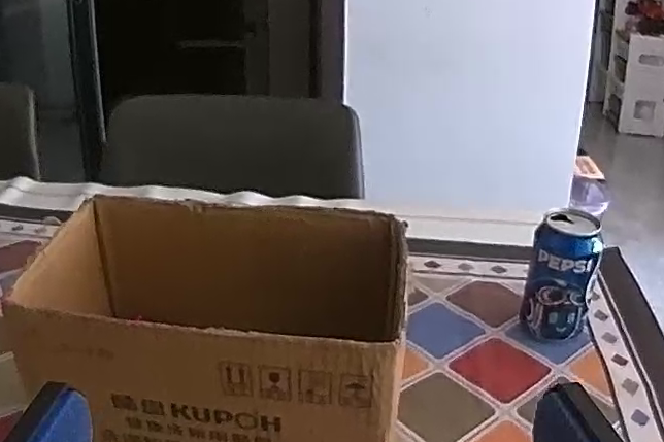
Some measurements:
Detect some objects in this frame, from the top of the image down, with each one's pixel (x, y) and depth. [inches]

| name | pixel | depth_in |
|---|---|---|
| dark gray chair | [274, 146] | 33.5 |
| blue Pepsi can | [567, 248] | 19.6 |

